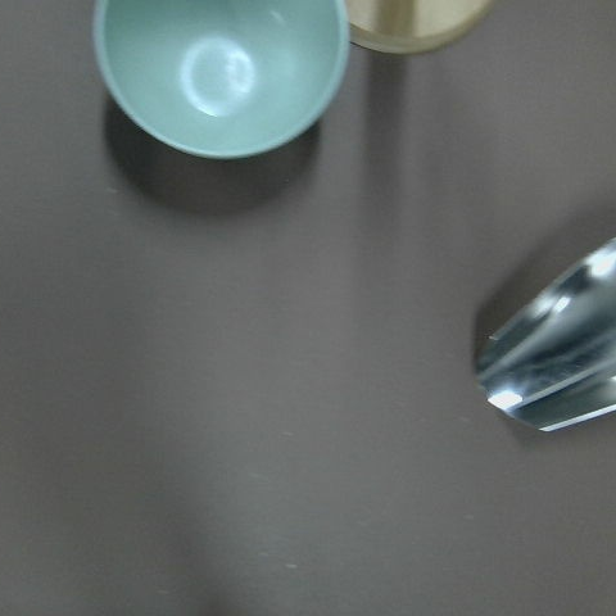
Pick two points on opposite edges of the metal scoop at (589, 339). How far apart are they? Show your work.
True span ≈ 9.0 cm
Endpoints: (565, 272), (615, 409)
Span in the image = sqrt((615 - 565)^2 + (409 - 272)^2) = 146 px
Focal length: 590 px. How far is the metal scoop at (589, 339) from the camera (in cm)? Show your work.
Distance from the camera = focal length * true span / span in the image = 590 * 9.0 / 146 = 36.4 cm
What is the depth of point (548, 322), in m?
0.364
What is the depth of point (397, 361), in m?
0.381
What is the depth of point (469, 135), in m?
0.388
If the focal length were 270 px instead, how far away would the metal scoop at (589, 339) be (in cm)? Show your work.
Distance from the camera = focal length * true span / span in the image = 270 * 9.0 / 146 = 16.6 cm
